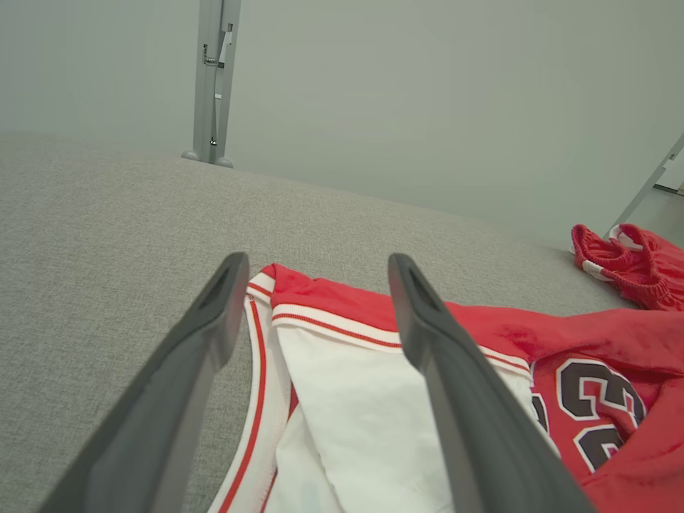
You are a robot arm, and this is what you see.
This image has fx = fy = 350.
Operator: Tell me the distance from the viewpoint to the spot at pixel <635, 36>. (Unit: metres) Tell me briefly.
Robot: About 0.596 m from the camera.
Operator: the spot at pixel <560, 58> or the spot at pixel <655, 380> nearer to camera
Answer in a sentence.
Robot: The spot at pixel <655, 380> is in front.
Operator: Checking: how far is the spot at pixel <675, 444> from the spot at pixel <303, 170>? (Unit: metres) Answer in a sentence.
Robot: I'd say 0.610 m.
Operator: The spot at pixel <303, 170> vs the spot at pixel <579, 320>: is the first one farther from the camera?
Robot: yes
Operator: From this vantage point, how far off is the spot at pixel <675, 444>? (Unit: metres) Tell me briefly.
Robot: Roughly 0.219 m.
